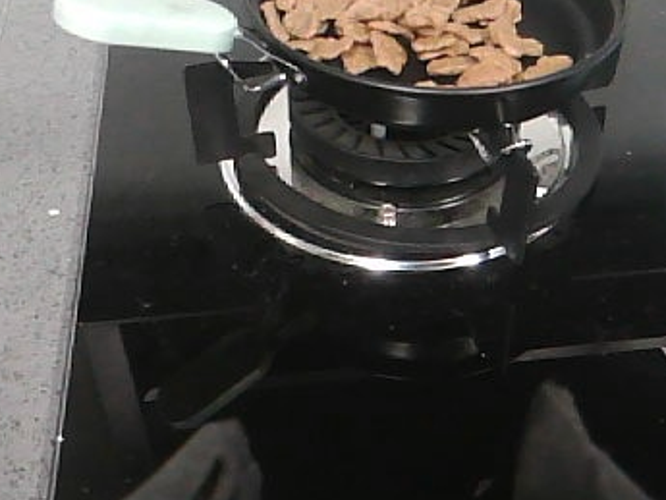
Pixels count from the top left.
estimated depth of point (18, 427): 35.5 cm
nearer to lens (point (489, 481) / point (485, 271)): point (489, 481)
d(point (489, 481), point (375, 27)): 19.5 cm
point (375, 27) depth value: 40.4 cm
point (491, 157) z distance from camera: 37.2 cm
